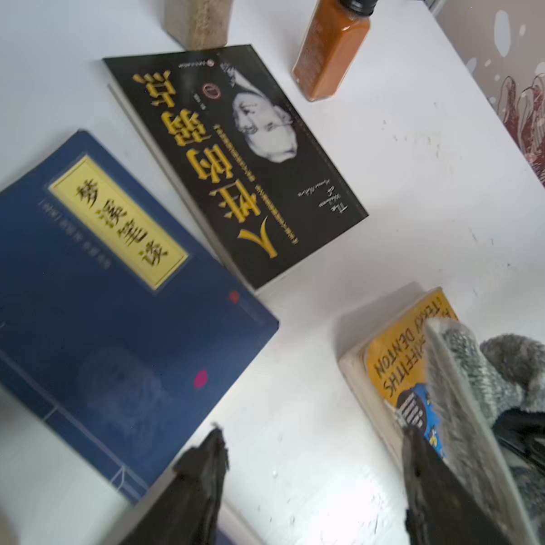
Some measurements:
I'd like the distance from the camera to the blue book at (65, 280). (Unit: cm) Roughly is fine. I'd say 19 cm.
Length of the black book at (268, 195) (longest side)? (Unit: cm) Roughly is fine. That's around 22 cm.
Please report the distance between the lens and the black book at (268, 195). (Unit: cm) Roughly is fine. Approximately 27 cm.
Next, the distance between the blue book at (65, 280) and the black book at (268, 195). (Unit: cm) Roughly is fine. Looks like 16 cm.
